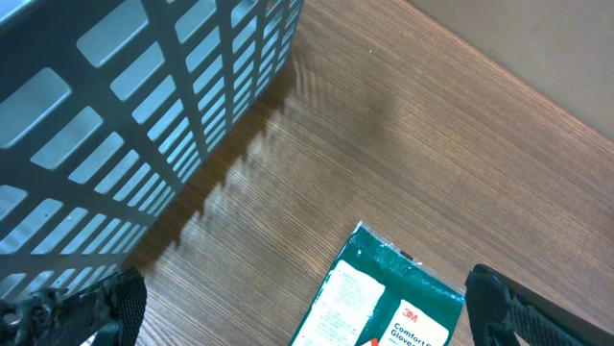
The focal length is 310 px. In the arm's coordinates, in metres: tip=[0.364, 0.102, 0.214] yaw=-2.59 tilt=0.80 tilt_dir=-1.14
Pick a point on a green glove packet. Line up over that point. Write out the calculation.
Green glove packet: at (382, 304)
Going straight down, the gripper lands at: (277, 281)
Gap right in the picture ≈ 0.101 m
Gap up in the picture ≈ -0.019 m
Picture right, in the arm's axes = (cos(yaw), sin(yaw)) = (cos(-2.59), sin(-2.59)) = (-0.852, -0.524)
Picture up, in the arm's axes = (-sin(yaw), cos(yaw)) = (0.524, -0.852)
Move = gap right · picture right + gap up · picture up = 0.101 · (-0.852, -0.524) + (-0.019) · (0.524, -0.852) = (-0.096, -0.037) m
Goal = tip + move = (0.364, 0.102) + (-0.096, -0.037) = (0.268, 0.065) m
Length of the move = √((-0.096)² + (-0.037)²) = 0.103 m
Lined up before the move (within 0.02 m)? 0.103 ≥ 0.02, so no
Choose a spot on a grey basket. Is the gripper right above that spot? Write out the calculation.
Grey basket: at (135, 76)
Going straight down, the gripper lands at: (277, 281)
Gap right in the picture ≈ -0.071 m
Gap up in the picture ≈ 0.080 m
Picture right, in the arm's axes = (cos(yaw), sin(yaw)) = (cos(-2.59), sin(-2.59)) = (-0.852, -0.524)
Picture up, in the arm's axes = (-sin(yaw), cos(yaw)) = (0.524, -0.852)
Move = gap right · picture right + gap up · picture up = -0.071 · (-0.852, -0.524) + 0.080 · (0.524, -0.852) = (0.102, -0.031) m
Goal = tip + move = (0.364, 0.102) + (0.102, -0.031) = (0.466, 0.071) m
Length of the move = √(0.102² + (-0.031)²) = 0.107 m
Lined up (within 0.02 m)? 0.107 ≥ 0.02, so no
